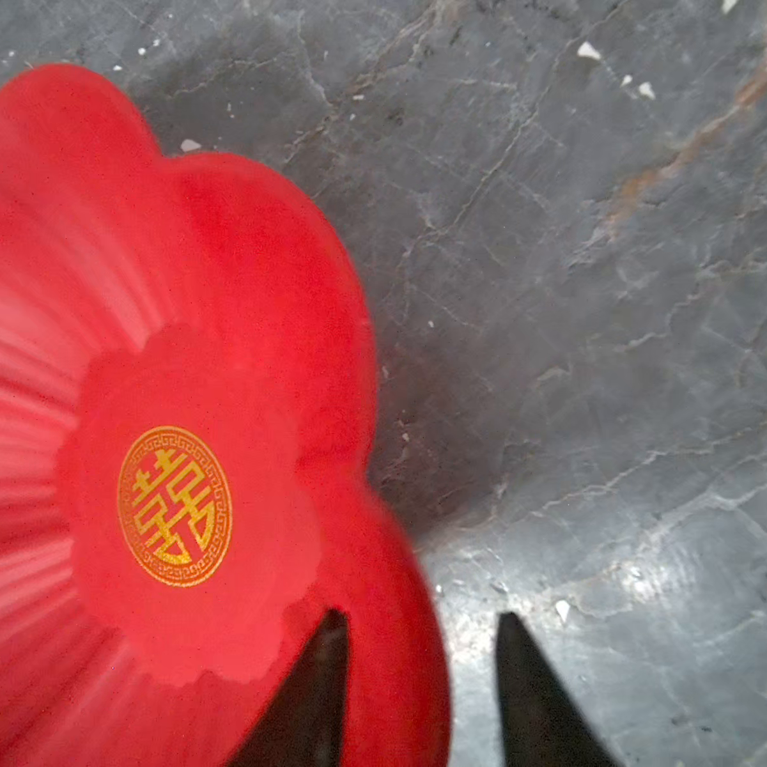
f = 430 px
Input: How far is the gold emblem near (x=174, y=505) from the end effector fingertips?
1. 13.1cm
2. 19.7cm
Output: 1
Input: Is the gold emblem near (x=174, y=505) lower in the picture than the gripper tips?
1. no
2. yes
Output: 1
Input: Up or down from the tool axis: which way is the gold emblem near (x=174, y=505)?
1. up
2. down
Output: 2
